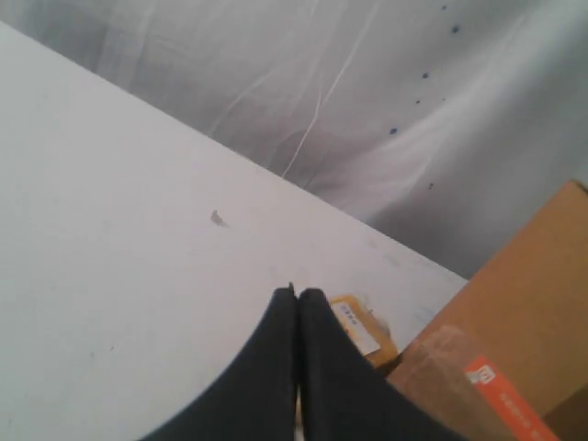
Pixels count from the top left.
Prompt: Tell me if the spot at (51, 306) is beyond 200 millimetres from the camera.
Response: yep

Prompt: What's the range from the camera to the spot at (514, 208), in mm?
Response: 823 millimetres

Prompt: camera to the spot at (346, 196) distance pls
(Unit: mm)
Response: 868 millimetres

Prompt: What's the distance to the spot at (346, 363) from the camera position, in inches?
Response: 3.2 inches

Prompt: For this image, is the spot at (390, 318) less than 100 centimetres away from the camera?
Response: yep

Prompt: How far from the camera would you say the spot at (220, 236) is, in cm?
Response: 54.3 centimetres

